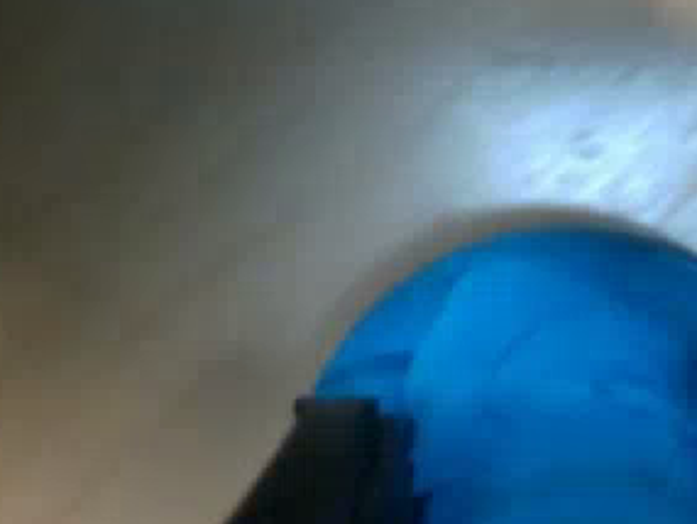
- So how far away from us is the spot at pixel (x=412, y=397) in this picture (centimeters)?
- About 12 cm from the camera.
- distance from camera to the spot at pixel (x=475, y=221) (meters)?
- Estimated at 0.14 m.
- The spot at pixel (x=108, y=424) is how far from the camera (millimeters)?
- It's roughly 139 mm from the lens.
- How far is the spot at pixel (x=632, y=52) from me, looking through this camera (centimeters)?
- About 13 cm from the camera.
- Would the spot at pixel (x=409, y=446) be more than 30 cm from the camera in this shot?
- no
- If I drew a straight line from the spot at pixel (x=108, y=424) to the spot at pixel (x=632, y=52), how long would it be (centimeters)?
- My estimate is 6 cm.
